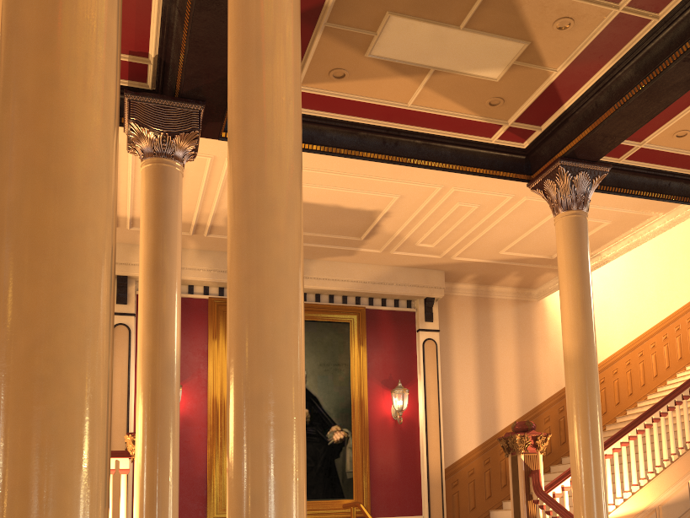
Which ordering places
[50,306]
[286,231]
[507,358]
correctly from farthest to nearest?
[507,358]
[286,231]
[50,306]

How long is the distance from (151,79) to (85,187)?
5.03 m

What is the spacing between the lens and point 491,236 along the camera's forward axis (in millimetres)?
11135

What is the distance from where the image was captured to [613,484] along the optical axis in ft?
31.7

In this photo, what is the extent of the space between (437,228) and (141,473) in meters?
6.13

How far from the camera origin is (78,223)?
7.69 ft

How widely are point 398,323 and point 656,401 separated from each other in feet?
16.9

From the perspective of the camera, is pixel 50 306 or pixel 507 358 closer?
pixel 50 306

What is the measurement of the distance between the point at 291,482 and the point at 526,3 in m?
4.66

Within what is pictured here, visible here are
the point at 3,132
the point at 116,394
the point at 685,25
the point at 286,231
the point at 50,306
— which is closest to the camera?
the point at 50,306

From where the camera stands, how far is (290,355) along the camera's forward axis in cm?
324

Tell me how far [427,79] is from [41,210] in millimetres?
5359

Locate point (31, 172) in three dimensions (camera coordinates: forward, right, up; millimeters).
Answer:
(2343, -926, 240)

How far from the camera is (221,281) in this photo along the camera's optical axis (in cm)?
1140

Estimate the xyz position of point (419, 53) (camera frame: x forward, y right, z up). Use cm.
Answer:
(685, 63, 174)

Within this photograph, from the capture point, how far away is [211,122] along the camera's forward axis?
23.9 feet

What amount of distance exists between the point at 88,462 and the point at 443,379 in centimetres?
1080

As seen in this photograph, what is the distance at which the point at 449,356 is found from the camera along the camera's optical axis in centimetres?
1272

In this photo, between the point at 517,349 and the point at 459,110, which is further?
the point at 517,349

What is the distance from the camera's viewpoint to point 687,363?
46.5ft

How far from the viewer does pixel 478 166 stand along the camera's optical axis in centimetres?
832

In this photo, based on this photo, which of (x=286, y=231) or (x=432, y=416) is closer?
(x=286, y=231)

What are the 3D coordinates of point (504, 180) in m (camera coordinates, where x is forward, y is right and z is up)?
(9.43, 1.98, 0.96)
